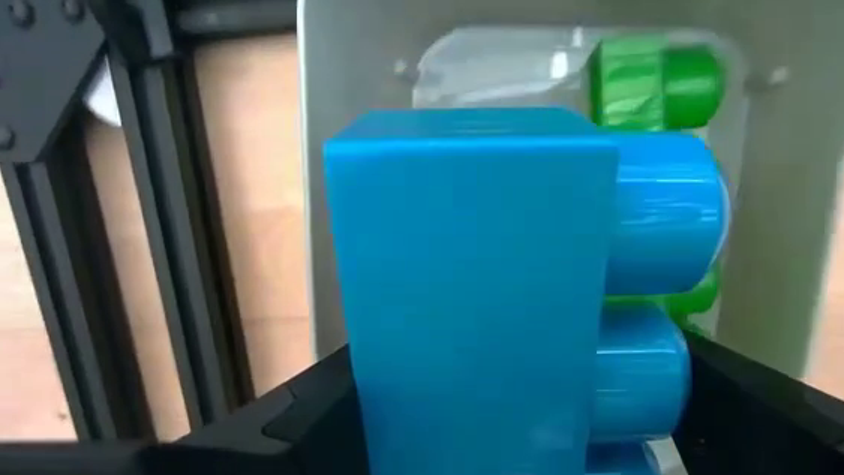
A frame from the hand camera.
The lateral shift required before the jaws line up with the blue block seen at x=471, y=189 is 1.1 centimeters left.
